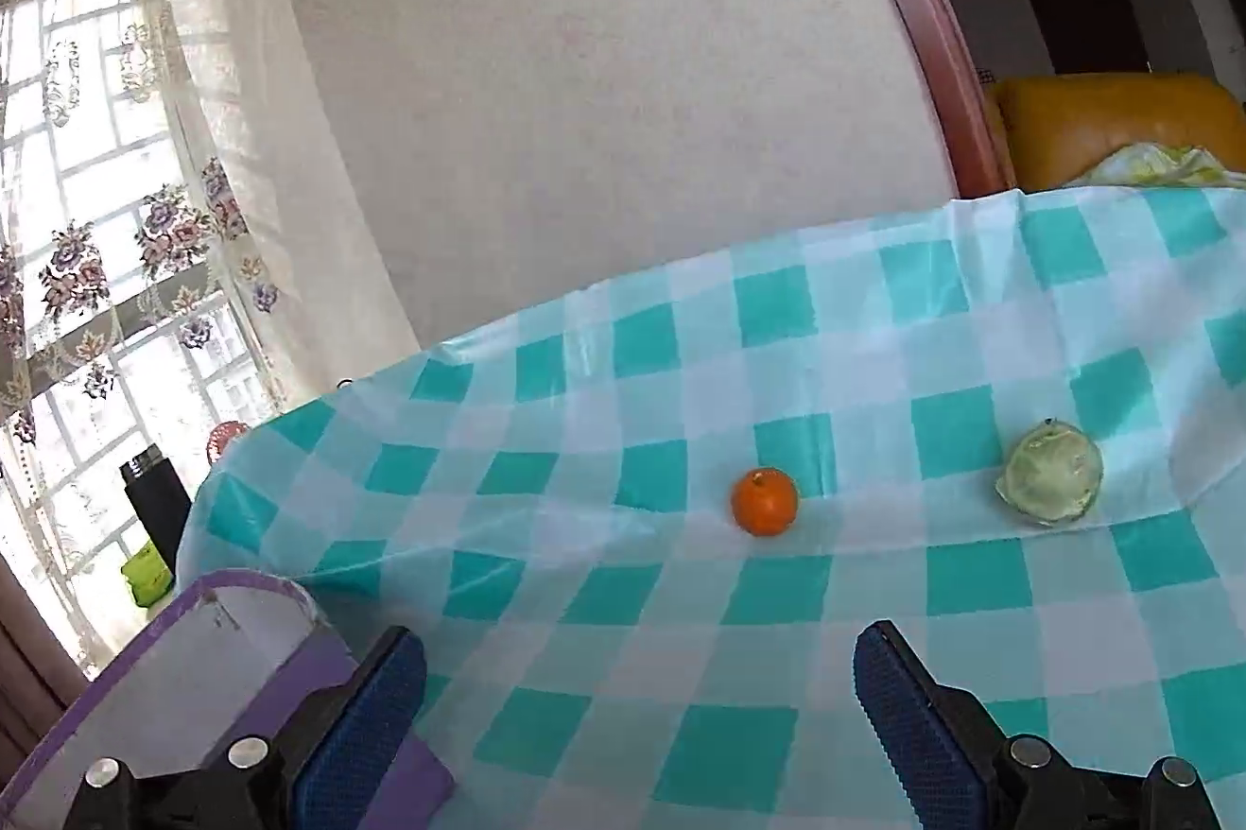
Q1. open gripper how much for the small round orange tangerine?
A1. 0.045 m.

Q2. Which is the more distant of the teal-and-white checked plastic tablecloth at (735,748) and the small round orange tangerine?
A2. The small round orange tangerine.

